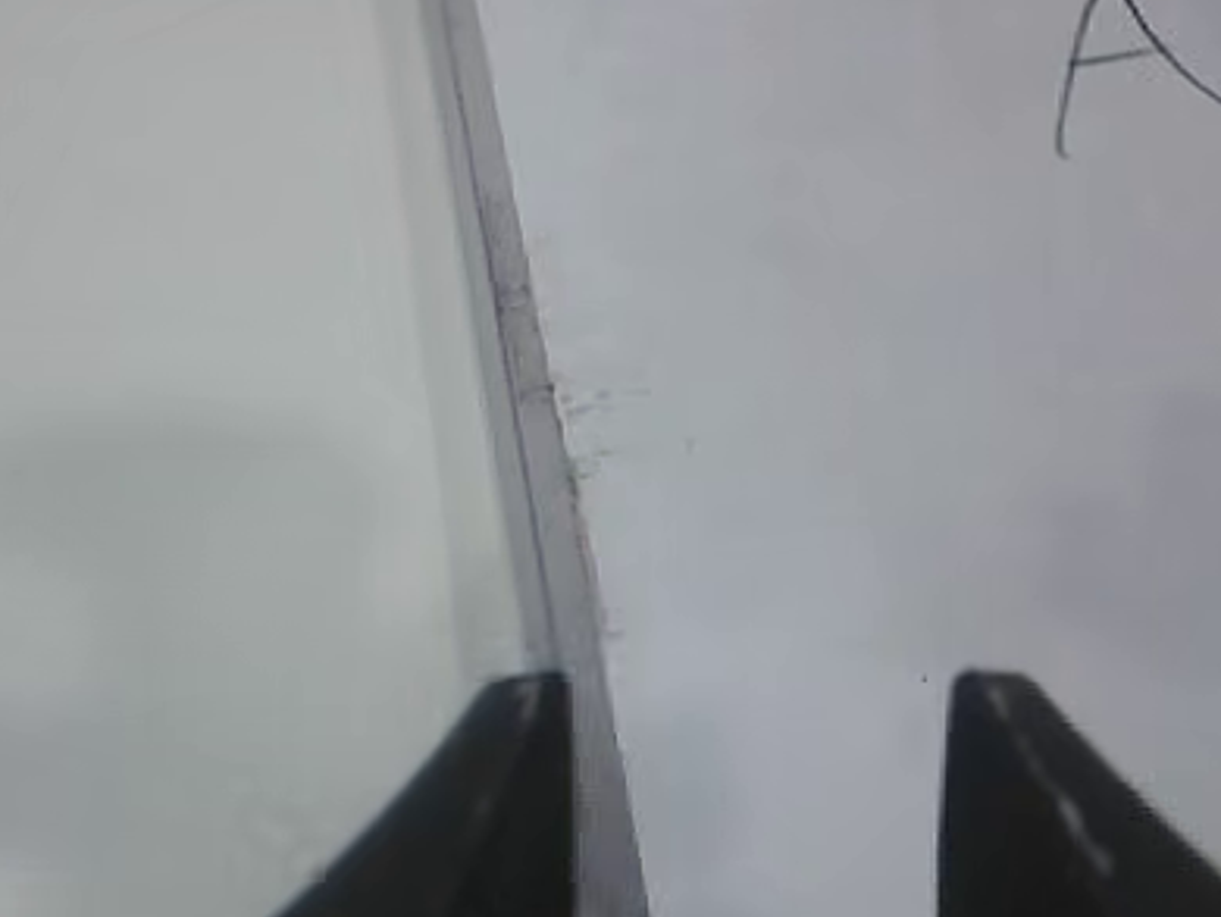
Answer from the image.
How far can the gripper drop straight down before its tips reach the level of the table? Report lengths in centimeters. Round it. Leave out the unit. 21
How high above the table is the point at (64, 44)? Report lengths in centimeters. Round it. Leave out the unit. 0
